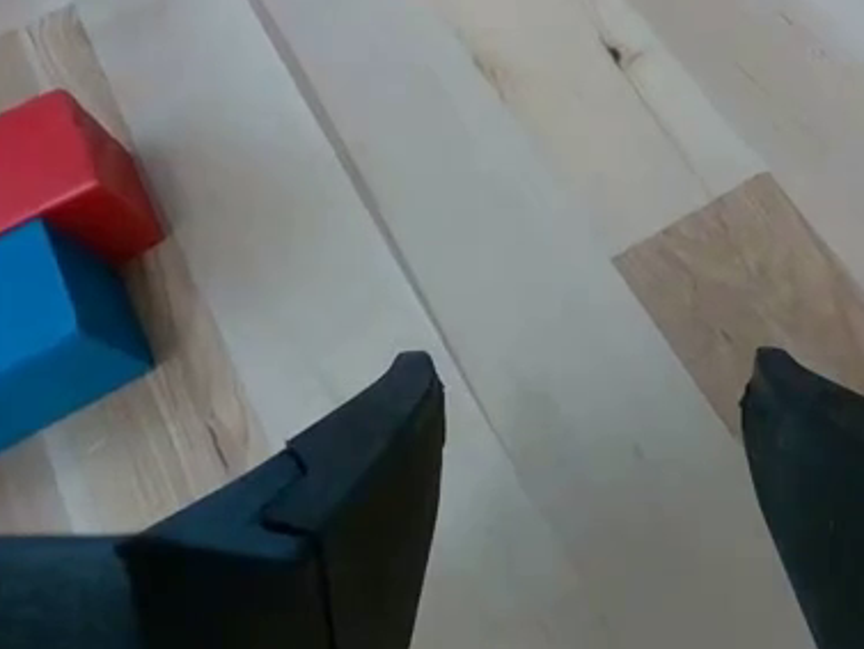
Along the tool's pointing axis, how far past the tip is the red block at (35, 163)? 5.7 cm
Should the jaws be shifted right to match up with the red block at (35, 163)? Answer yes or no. No
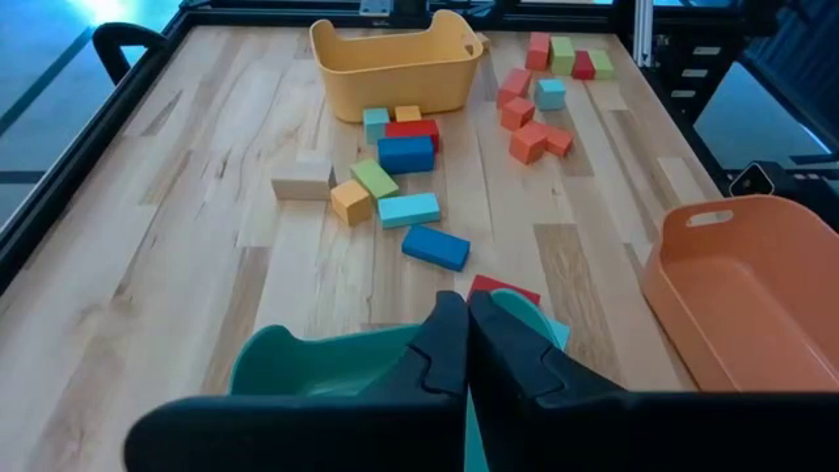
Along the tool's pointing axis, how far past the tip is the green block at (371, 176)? 36.2 cm
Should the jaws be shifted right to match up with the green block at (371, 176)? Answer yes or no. No
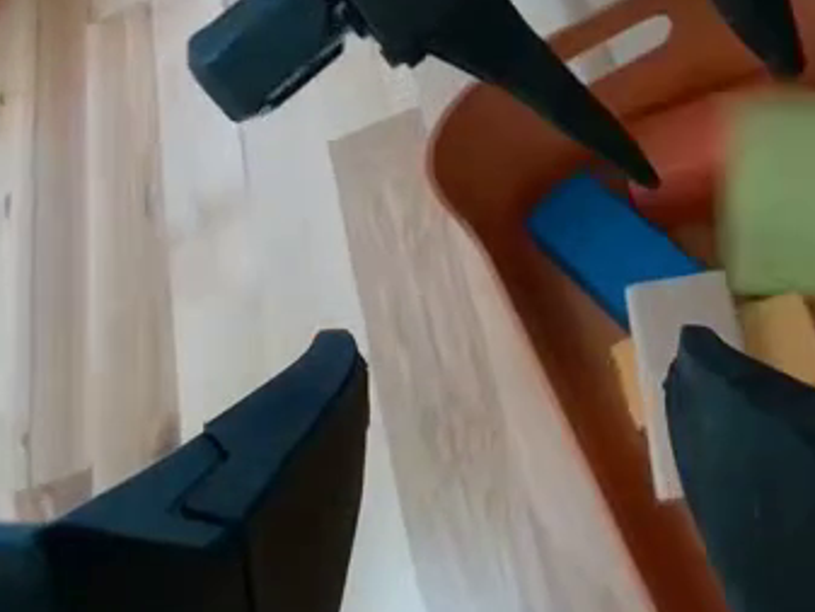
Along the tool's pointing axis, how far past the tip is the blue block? 16.2 cm
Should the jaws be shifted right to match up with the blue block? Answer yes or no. Yes
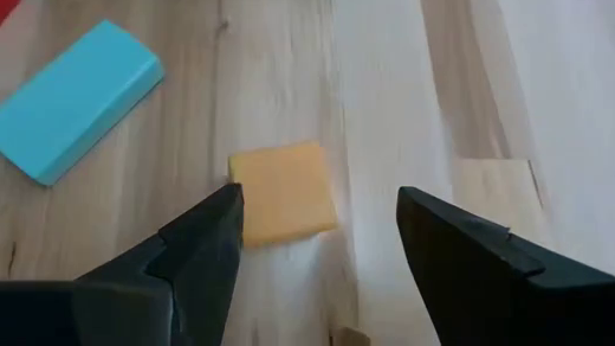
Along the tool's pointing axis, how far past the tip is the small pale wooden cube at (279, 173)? 1.5 cm
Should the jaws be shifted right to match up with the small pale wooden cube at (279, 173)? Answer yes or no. No
